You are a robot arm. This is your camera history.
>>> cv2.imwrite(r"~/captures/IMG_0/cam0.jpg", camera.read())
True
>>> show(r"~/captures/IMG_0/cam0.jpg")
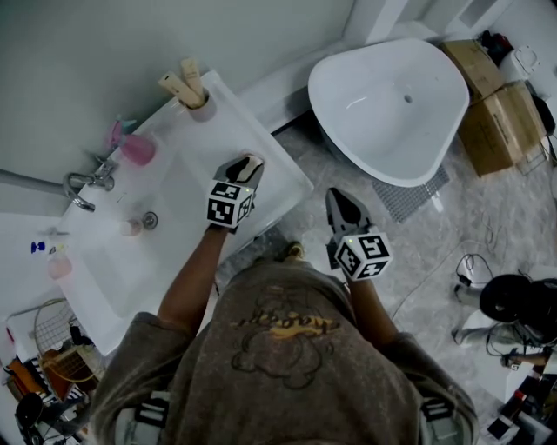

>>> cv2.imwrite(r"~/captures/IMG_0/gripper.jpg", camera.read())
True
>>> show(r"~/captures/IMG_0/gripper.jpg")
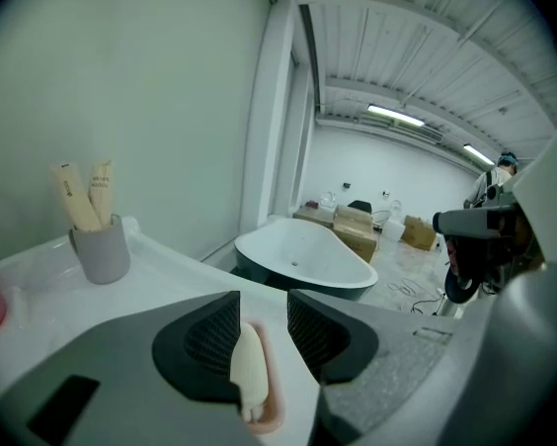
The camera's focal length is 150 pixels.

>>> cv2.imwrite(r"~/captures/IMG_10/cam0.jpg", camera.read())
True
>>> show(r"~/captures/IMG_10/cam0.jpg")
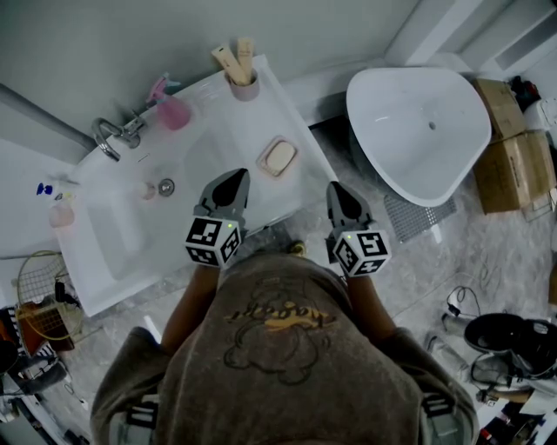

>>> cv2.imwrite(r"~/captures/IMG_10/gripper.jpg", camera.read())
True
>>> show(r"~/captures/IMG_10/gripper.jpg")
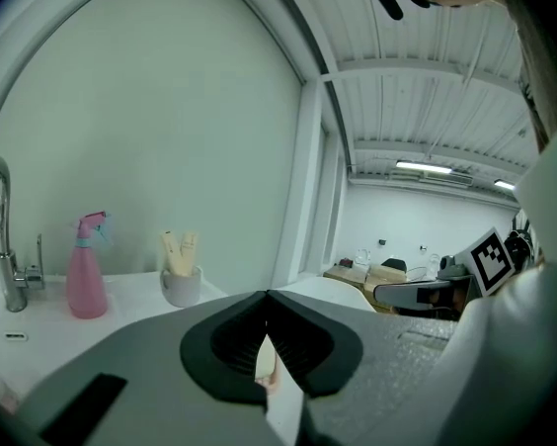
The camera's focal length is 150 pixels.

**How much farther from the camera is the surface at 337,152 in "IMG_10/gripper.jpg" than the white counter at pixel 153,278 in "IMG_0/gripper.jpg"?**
6.4 ft

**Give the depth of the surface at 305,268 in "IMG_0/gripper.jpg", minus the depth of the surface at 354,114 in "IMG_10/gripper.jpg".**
-1.8 ft

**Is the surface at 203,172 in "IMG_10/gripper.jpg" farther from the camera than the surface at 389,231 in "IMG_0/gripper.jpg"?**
no

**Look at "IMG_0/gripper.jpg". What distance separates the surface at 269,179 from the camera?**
approximately 3.6 ft

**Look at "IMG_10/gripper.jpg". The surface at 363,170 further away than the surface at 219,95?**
yes

